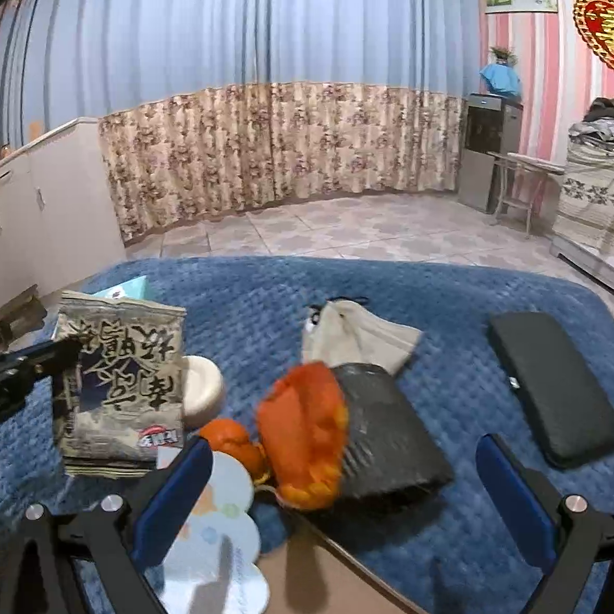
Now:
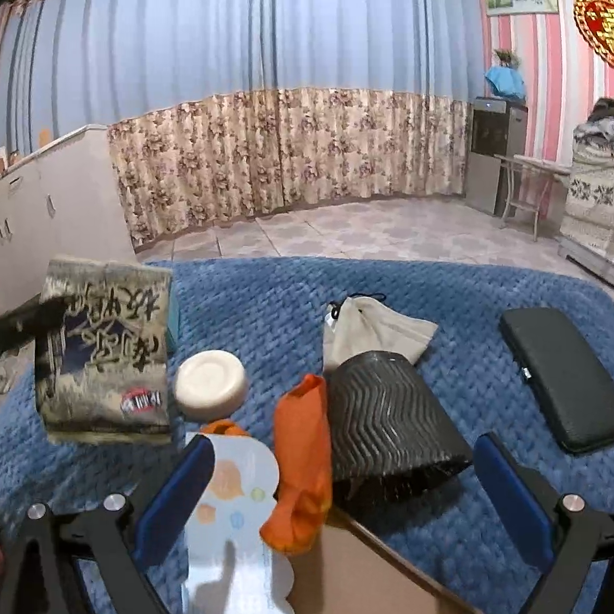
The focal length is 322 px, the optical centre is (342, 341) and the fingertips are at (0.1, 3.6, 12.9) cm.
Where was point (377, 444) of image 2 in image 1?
[351, 465]
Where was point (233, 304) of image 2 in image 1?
[213, 305]
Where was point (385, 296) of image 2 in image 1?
[369, 300]
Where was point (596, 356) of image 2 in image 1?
[586, 364]
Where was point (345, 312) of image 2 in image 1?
[325, 317]
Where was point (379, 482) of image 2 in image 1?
[355, 501]
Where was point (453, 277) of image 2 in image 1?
[440, 279]
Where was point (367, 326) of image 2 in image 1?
[348, 331]
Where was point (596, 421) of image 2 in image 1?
[584, 431]
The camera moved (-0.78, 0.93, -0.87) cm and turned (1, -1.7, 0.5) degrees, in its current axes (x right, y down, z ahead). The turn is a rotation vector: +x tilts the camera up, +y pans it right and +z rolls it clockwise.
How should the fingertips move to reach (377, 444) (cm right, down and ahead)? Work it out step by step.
In image 1: (351, 465)
Lens distortion: small
With the camera's turn undone = (351, 465) rotated by (-1, 1.7, -0.5) degrees = (362, 472)
Disparity in y = 472 - 444 = 28 px
Pixels from centre = 472 - 341 = 131 px
Depth = (focal length * move down - pixels from centre * move ahead) / disparity = (322 * 0.93 - 131 * (-0.87)) / 28 = (299.46 - (-113.97)) / 28 = 413.43 / 28 = 14.8 cm
Right of the camera: about 1.7 cm
Down from the camera: about 4.9 cm
Offset = (right, down, depth) - fingertips = (1.7, 4.9, 14.8) - (0.1, 3.6, 12.9) = (1.6, 1.3, 1.9) cm
Is that point where the fingertips would close? maybe
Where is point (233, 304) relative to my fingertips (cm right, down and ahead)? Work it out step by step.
In image 1: (213, 305)
Lens distortion: small
With the camera's turn undone = (213, 305) rotated by (-1, 1.7, -0.5) degrees = (224, 312)
Disparity in x = 224 - 233 = -9 px, too small to triangulate
Estimated depth: about 31.5 cm
Right of the camera: about -11.2 cm
Down from the camera: about -3.8 cm
Offset = (right, down, depth) - fingertips = (-11.2, -3.8, 31.5) - (0.1, 3.6, 12.9) = (-11.3, -7.4, 18.6) cm
Is that point where the fingertips would close? no
